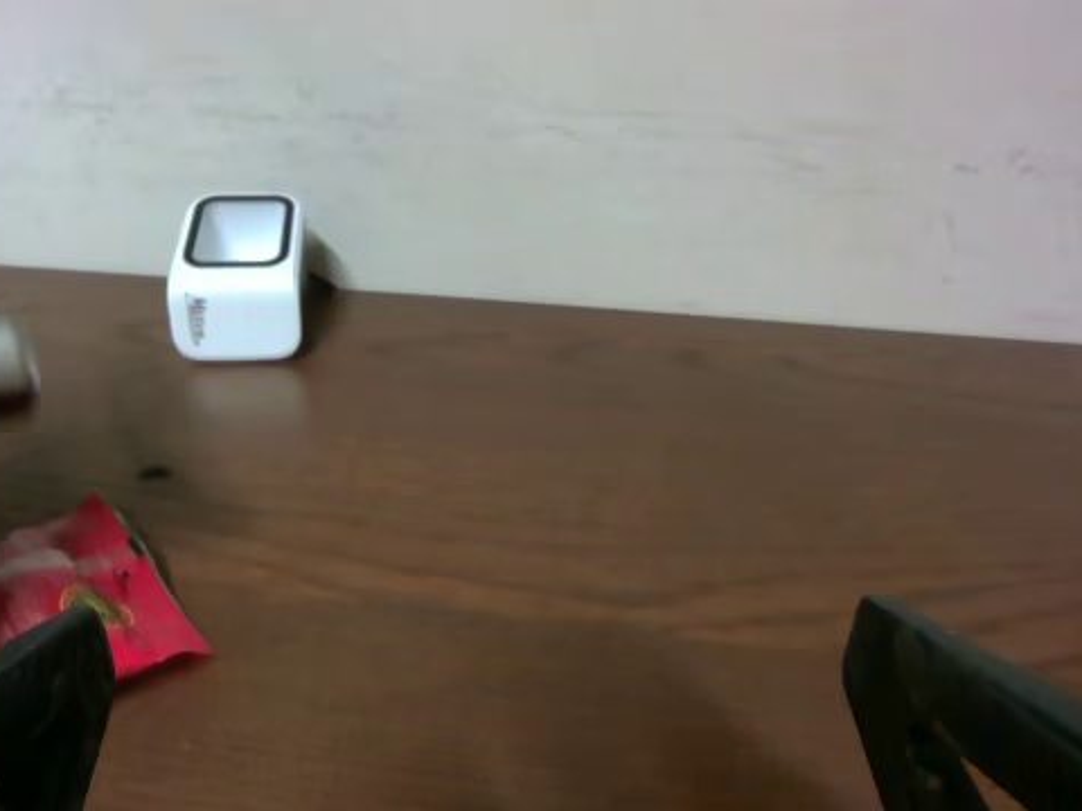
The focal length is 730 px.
To tow the white barcode scanner further from the centre of the photo, which side of it should the rope be tied to, left or right? -> left
After exchanging the positions of the red packet at (71,562) and the white barcode scanner, would the camera see the white barcode scanner as the nearer of the two? -> yes
Scanning the photo from the right edge inward, does the red packet at (71,562) show up later than the white barcode scanner? -> yes
